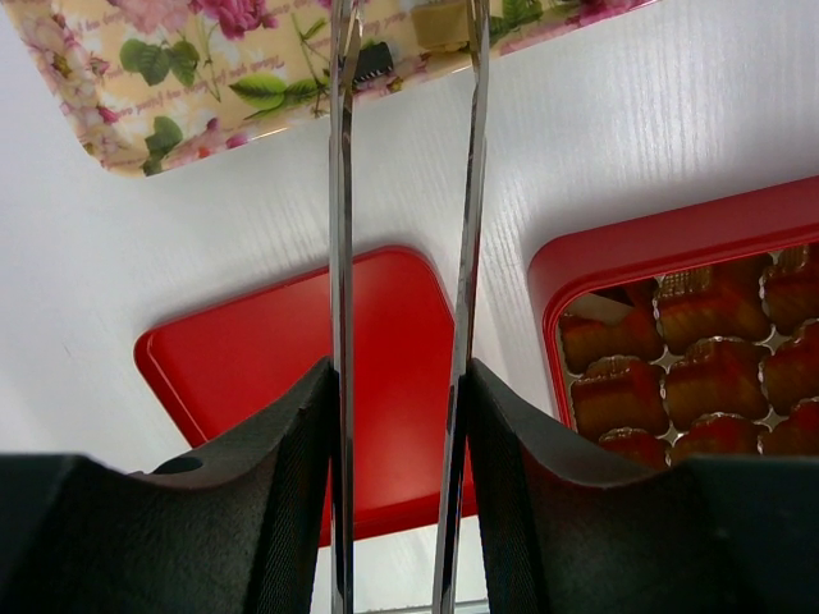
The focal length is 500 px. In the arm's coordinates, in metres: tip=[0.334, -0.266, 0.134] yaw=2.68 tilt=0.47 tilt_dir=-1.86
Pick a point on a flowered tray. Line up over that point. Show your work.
Flowered tray: pixel (163, 83)
Spot straight below the gripper: (420, 255)
Error right in the image ≈ -0.120 m
Error up in the image ≈ 0.079 m
Image right, in the arm's axes = (cos(yaw), sin(yaw)) = (cos(2.68), sin(2.68)) = (-0.895, 0.445)
Image up, in the arm's axes = (-sin(yaw), cos(yaw)) = (-0.445, -0.895)
Move = error right * image right + error up * image up = -0.120 * (-0.895, 0.445) + 0.079 * (-0.445, -0.895) = (0.072, -0.124) m
Goal = tip + move = (0.334, -0.266) + (0.072, -0.124) = (0.406, -0.390) m
Length of the move = sqrt(0.072^2 + (-0.124)^2) = 0.143 m
Already lined up (within 0.02 m)? 0.143 >= 0.02, so no
